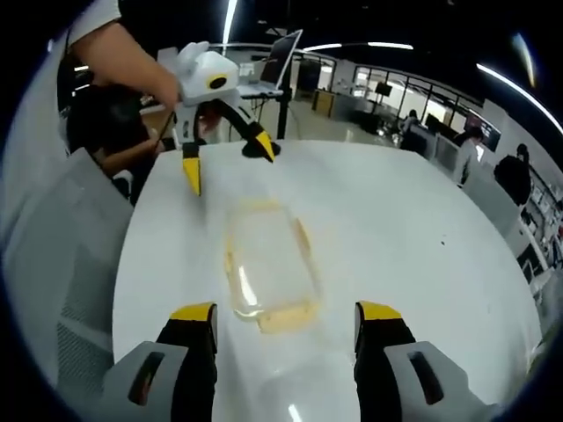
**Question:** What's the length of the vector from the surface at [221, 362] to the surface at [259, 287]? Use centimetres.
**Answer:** It comes to 10.1 cm.

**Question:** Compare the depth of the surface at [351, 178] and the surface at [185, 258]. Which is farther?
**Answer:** The surface at [351, 178] sits farther back.

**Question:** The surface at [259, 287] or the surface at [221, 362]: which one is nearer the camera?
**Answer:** The surface at [221, 362], it seems.

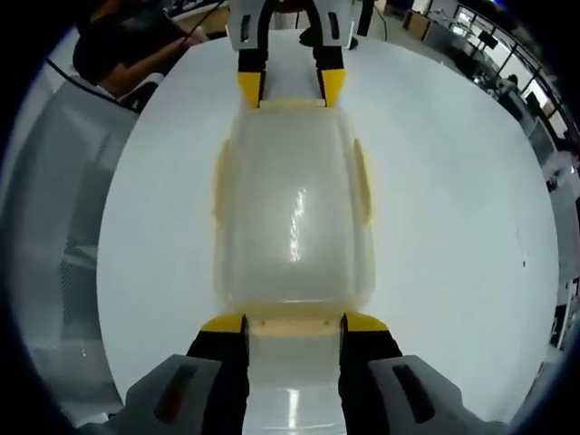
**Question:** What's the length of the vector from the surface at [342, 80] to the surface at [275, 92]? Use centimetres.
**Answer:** It comes to 7.9 cm.

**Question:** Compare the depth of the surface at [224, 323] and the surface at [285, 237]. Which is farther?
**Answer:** The surface at [285, 237] sits farther back.

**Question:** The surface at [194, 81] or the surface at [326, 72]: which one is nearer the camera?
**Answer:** The surface at [326, 72], it seems.

